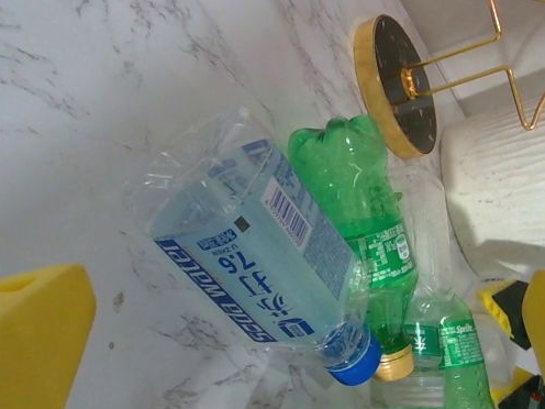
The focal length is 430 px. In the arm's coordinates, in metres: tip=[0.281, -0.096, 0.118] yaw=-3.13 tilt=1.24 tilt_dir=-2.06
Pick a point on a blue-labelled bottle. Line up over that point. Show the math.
Blue-labelled bottle: at (221, 200)
Where the gripper would land: (62, 313)
Error right in the picture ~ 0.021 m
Error up in the picture ~ 0.039 m
Picture right, in the arm's axes = (cos(yaw), sin(yaw)) = (cos(-3.13), sin(-3.13)) = (-1.000, -0.012)
Picture up, in the arm's axes = (-sin(yaw), cos(yaw)) = (0.012, -1.000)
Move = error right * picture right + error up * picture up = 0.021 * (-1.000, -0.012) + 0.039 * (0.012, -1.000) = (-0.021, -0.039) m
New position = tip + move = (0.281, -0.096) + (-0.021, -0.039) = (0.260, -0.135) m
Distance to move = sqrt((-0.021)**2 + (-0.039)**2) = 0.044 m
Lined up to begin with (within 0.02 m)? 0.044 >= 0.02, so no
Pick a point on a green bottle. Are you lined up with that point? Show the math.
Green bottle: at (338, 162)
Where the gripper would land: (62, 313)
Error right in the picture ~ 0.115 m
Error up in the picture ~ 0.093 m
Picture right, in the arm's axes = (cos(yaw), sin(yaw)) = (cos(-3.13), sin(-3.13)) = (-1.000, -0.012)
Picture up, in the arm's axes = (-sin(yaw), cos(yaw)) = (0.012, -1.000)
Move = error right * picture right + error up * picture up = 0.115 * (-1.000, -0.012) + 0.093 * (0.012, -1.000) = (-0.114, -0.094) m
New position = tip + move = (0.281, -0.096) + (-0.114, -0.094) = (0.167, -0.190) m
Distance to move = sqrt((-0.114)**2 + (-0.094)**2) = 0.148 m
Lined up (within 0.02 m)? 0.148 >= 0.02, so no
